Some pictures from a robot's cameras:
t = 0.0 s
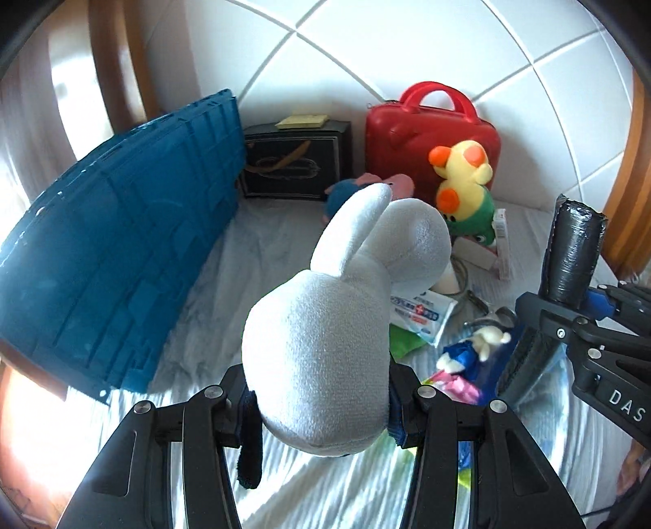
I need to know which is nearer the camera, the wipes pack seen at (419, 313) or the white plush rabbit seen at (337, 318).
the white plush rabbit
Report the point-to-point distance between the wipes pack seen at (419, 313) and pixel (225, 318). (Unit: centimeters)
about 29.2 centimetres
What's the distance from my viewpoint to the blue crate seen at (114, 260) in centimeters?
about 20.4 centimetres
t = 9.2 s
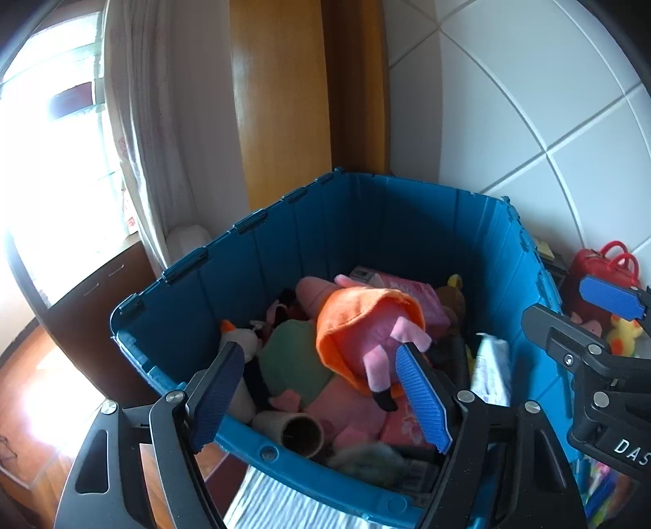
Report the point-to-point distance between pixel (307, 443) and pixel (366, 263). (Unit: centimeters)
about 51.3 centimetres
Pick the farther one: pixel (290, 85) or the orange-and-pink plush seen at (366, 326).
pixel (290, 85)
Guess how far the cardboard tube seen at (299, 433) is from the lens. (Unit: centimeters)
about 19.6 centimetres
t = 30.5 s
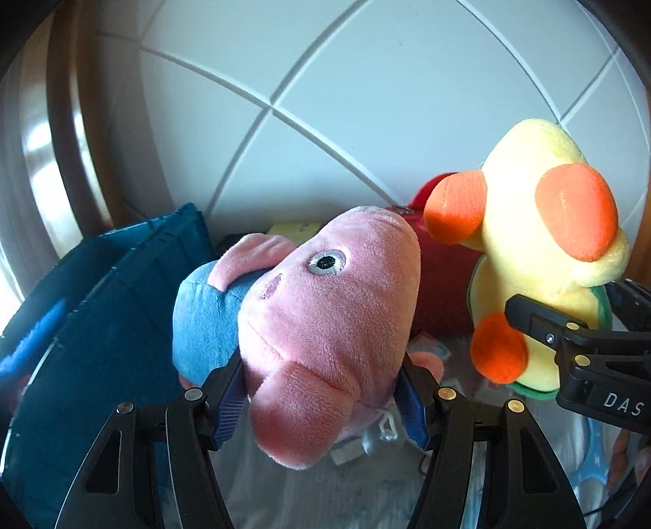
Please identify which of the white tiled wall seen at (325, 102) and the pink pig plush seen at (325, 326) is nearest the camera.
the pink pig plush
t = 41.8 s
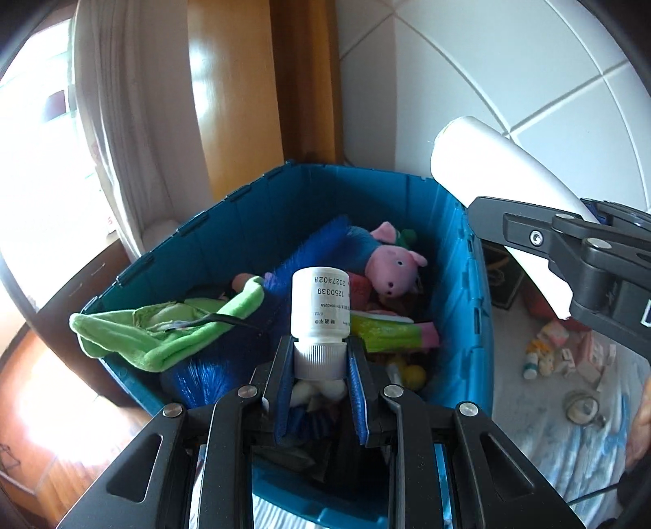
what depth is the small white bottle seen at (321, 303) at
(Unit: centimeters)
about 10.8 centimetres
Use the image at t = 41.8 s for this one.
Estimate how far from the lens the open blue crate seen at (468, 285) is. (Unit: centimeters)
about 21.2 centimetres
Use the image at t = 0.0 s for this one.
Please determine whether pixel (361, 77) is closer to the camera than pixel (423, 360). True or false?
false
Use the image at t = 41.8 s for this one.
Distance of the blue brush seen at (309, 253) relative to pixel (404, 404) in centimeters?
about 23.3 centimetres
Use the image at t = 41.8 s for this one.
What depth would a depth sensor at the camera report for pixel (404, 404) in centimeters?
about 7.0 centimetres
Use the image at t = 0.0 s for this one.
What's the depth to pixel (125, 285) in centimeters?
about 22.3 centimetres
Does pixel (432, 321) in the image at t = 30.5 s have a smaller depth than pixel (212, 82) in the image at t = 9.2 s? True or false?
true
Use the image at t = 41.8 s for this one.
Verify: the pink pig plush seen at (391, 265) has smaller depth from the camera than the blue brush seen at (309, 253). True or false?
false
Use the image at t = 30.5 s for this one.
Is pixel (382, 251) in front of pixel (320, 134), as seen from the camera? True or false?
true
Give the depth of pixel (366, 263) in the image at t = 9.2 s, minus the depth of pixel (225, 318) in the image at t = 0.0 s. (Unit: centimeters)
26.9 centimetres
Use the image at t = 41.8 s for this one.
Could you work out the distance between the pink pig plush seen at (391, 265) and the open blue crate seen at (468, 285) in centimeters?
about 17.6 centimetres
